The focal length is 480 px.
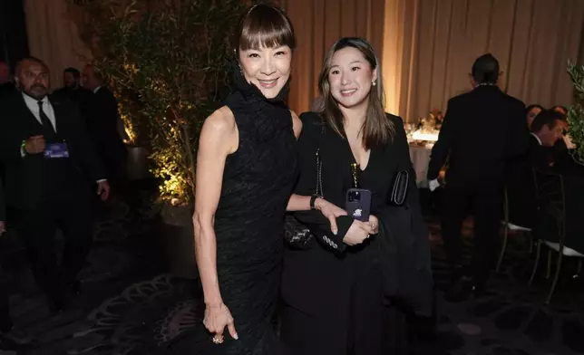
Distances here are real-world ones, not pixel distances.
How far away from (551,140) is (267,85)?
320cm

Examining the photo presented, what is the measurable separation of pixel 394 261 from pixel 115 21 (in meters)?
2.69

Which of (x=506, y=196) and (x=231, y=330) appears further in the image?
(x=506, y=196)

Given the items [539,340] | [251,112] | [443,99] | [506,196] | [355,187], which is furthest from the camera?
[443,99]

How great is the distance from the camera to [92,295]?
3762 millimetres

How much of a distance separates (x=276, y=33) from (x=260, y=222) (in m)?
0.63

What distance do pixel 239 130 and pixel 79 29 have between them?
24.7ft

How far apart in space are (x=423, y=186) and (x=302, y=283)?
4.02 metres

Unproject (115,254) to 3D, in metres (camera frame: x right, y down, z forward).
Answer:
(-1.69, 0.73, 4.62)

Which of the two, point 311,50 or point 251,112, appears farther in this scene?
point 311,50

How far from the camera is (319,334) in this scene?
6.75 feet

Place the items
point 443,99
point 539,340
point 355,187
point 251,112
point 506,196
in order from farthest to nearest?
point 443,99
point 506,196
point 539,340
point 355,187
point 251,112

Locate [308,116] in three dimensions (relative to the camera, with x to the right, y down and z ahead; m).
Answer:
(0.07, -0.26, 2.08)

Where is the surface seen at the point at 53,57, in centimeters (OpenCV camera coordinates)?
(-387, -195, 785)

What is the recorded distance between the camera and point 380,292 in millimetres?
2000

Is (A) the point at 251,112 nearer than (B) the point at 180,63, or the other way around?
(A) the point at 251,112

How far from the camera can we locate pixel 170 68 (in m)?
3.41

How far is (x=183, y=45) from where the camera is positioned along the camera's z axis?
3463 millimetres

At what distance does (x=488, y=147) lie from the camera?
137 inches

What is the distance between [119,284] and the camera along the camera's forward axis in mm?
3961

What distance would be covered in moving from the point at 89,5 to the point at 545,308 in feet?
14.8

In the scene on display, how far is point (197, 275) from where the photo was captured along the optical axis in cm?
394

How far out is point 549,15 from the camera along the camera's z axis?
670 cm
